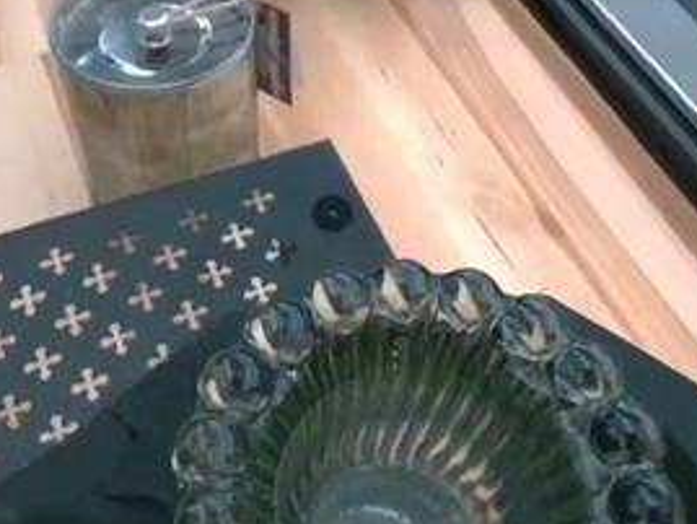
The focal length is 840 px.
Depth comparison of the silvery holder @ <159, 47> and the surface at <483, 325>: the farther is the silvery holder @ <159, 47>.
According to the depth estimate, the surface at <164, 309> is 18.4 cm from the camera.
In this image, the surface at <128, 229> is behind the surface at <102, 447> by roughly 12.7 cm.
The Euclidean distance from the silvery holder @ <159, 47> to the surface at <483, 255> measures 16.0 cm.
